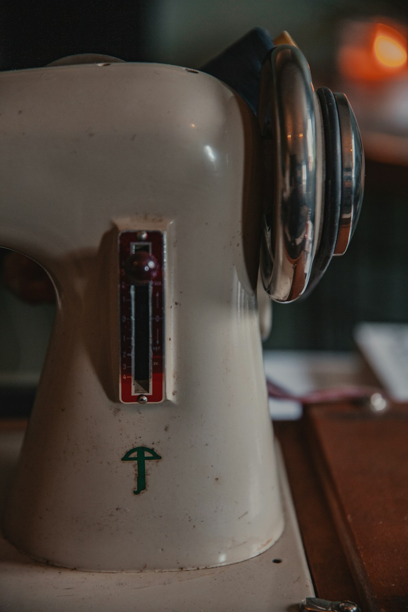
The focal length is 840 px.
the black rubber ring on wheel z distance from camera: 0.38 m
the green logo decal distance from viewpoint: 0.40 m
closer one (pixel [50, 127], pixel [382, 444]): pixel [50, 127]
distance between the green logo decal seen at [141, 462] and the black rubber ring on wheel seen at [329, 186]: 0.16 m
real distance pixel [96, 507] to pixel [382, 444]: 0.22 m
